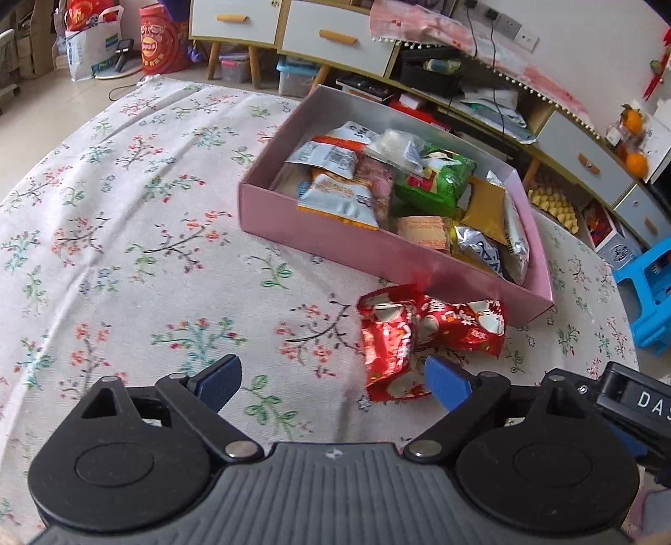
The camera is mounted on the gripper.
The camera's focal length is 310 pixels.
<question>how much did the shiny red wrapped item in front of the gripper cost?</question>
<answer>can't tell from the photo</answer>
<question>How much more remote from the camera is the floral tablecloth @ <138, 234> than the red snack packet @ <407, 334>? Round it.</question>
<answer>roughly 0.03 m</answer>
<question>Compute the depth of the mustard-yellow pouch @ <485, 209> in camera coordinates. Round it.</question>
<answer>roughly 0.24 m</answer>
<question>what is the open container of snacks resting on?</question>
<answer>a table covered with a flowery cloth</answer>
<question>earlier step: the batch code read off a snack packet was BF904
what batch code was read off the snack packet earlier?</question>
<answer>BF904</answer>
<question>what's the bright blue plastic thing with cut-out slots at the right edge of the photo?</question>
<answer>looks like a small plastic stool</answer>
